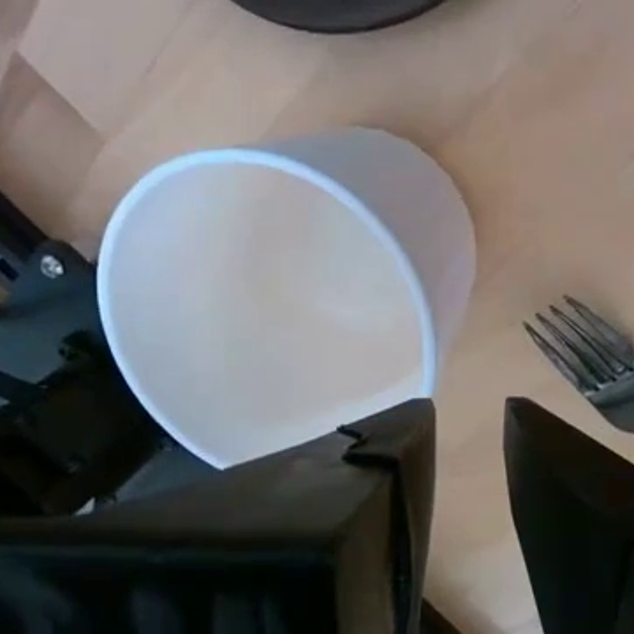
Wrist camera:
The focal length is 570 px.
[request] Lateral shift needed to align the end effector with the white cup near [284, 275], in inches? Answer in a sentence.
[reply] The off-center distance of the white cup near [284, 275] from the gripper centerline is 1.9 in left.
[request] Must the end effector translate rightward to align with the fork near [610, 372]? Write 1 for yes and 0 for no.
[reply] 1
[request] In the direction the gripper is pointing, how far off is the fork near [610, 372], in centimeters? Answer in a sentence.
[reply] In the pointing direction, the distance still to close between the jaws and the fork near [610, 372] is 10.0 cm.
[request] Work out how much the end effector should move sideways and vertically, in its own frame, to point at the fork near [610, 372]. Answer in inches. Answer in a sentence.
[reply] To line the gripper up with the fork near [610, 372] in its own frame, it should move 2.7 in right and 1.4 in down.
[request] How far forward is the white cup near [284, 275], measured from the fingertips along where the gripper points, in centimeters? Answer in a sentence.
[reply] The along-axis distance from the fingertips to the white cup near [284, 275] works out to 8.3 cm.
